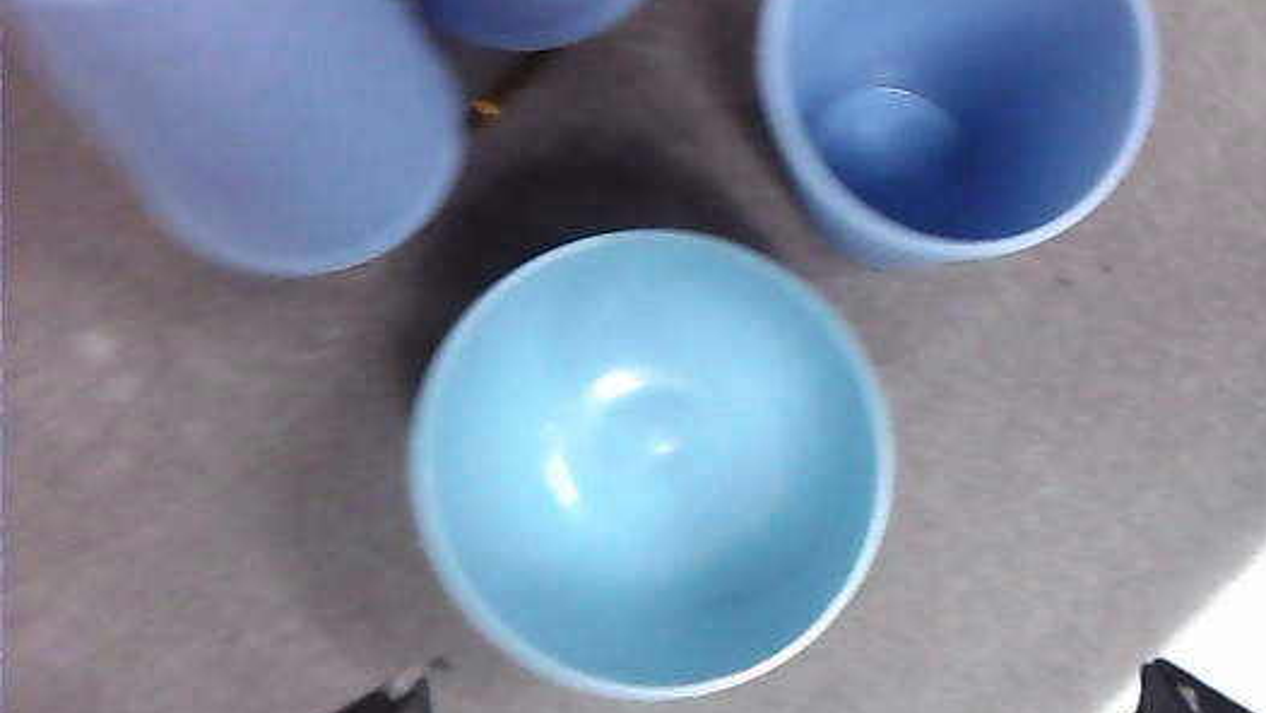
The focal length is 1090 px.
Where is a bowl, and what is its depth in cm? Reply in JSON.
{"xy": [651, 470], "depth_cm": 32.6}
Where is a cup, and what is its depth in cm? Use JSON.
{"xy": [959, 56], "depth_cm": 30.3}
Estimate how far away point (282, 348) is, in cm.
33.0
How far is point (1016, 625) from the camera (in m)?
0.341
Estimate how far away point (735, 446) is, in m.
0.324
